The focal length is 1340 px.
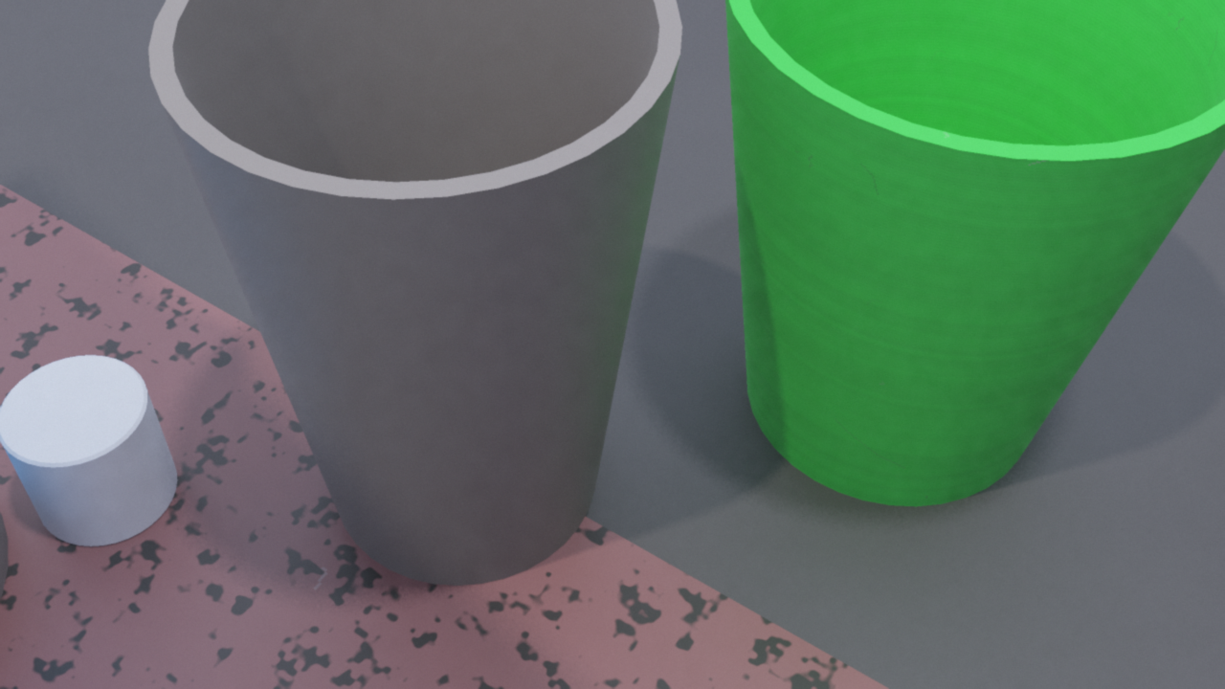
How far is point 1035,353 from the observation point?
211 mm

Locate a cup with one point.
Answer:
(434, 285)

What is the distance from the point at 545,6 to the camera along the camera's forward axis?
205 mm

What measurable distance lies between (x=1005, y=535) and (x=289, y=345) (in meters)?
0.135

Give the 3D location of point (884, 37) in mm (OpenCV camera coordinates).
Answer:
(50, -56, 245)

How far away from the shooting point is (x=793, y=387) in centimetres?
23.6

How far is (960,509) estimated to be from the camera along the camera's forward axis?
0.249 metres

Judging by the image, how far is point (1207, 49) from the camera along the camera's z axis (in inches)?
8.22

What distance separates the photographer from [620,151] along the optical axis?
16.5cm

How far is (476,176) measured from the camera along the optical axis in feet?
0.514

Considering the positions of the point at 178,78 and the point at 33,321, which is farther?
the point at 33,321

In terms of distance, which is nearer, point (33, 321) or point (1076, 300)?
point (1076, 300)

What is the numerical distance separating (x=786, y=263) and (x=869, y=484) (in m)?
0.054

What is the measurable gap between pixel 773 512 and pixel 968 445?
0.125 feet

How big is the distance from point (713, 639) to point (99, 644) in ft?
0.340

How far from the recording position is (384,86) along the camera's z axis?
0.712 feet

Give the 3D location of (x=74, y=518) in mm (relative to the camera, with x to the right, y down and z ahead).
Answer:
(-93, 30, 231)

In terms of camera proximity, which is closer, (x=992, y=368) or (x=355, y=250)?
(x=355, y=250)
